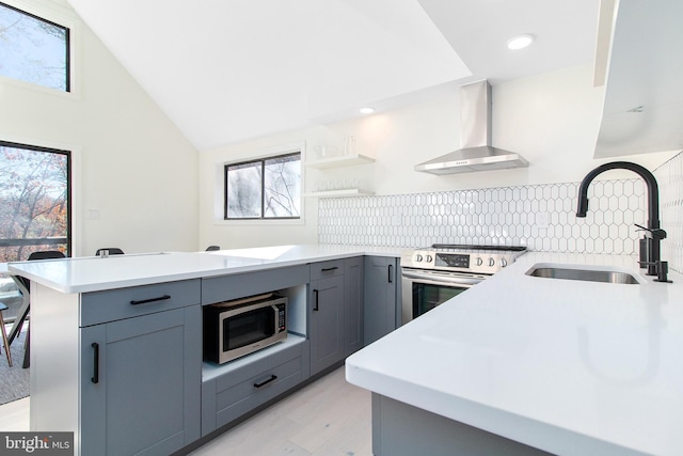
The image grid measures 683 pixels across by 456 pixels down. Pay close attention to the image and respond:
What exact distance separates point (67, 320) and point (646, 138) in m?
2.34

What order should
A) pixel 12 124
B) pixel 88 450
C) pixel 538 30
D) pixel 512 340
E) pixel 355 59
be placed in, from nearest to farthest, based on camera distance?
pixel 512 340, pixel 88 450, pixel 538 30, pixel 355 59, pixel 12 124

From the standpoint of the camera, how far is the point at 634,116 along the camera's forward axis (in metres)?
0.99

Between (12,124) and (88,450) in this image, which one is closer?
(88,450)

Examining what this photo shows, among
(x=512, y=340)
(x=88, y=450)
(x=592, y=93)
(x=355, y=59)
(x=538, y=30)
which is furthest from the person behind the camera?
(x=355, y=59)

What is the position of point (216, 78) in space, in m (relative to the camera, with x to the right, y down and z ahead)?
(-1.45, -1.73, 3.92)

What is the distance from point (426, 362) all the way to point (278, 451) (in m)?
1.55

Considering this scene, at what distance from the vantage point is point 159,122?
189 inches

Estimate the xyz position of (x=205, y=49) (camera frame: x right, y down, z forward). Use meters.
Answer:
(-1.47, -1.92, 3.65)

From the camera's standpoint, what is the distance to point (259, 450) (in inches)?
66.7

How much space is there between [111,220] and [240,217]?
1.58 metres

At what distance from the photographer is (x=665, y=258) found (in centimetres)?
162

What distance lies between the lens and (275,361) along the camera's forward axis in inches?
81.4

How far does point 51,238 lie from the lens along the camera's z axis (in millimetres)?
3885

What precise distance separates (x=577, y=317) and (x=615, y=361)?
0.91 feet

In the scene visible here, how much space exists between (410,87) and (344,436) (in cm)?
256

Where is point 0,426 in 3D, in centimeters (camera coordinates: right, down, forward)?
(-190, 111, 189)

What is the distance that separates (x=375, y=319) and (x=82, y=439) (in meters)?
1.93

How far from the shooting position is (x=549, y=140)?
2502 mm

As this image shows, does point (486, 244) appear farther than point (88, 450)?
Yes

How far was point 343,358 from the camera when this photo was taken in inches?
103

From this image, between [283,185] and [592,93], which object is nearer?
[592,93]

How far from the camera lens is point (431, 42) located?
8.38ft
